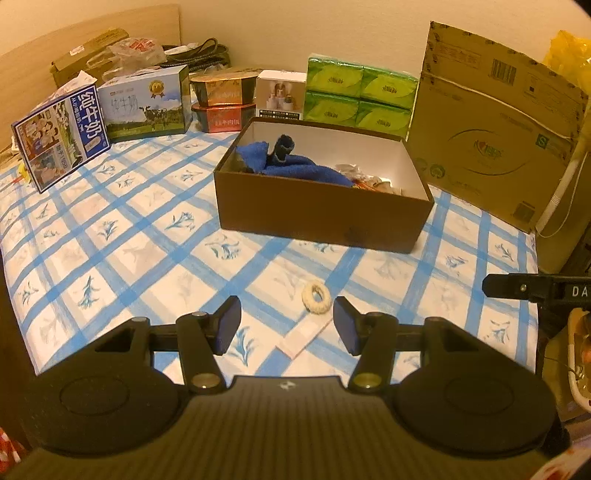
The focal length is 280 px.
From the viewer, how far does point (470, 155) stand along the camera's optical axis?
517mm

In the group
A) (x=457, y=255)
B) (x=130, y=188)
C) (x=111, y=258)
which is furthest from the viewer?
(x=130, y=188)

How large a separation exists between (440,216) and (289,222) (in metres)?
0.34

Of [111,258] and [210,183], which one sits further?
[210,183]

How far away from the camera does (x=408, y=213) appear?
39.6cm

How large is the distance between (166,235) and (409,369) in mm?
440

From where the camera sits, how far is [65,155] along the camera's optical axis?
1.892 ft

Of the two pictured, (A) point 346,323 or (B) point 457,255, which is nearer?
(A) point 346,323

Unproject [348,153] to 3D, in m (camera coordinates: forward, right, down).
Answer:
(0.594, 0.138, -0.182)

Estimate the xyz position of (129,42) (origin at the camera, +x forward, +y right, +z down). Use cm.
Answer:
(92.2, -76.2, -92.4)

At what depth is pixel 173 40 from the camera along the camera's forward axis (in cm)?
136.8

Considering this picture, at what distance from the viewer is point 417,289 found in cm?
40.1

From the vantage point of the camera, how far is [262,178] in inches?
15.42

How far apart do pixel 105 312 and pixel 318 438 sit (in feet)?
1.35

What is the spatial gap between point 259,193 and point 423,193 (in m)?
0.27

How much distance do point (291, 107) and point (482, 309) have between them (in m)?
0.63

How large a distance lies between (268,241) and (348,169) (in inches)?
9.20

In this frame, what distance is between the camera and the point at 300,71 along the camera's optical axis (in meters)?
1.19

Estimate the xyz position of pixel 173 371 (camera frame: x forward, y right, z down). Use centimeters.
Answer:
(28.3, -13.7, 16.6)

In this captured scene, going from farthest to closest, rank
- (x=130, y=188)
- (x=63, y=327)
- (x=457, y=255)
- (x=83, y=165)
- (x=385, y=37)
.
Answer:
(x=385, y=37) → (x=83, y=165) → (x=130, y=188) → (x=457, y=255) → (x=63, y=327)

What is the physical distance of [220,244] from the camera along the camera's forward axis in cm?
45.0

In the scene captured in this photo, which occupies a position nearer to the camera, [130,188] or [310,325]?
[310,325]

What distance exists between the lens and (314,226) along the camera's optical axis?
1.450 feet
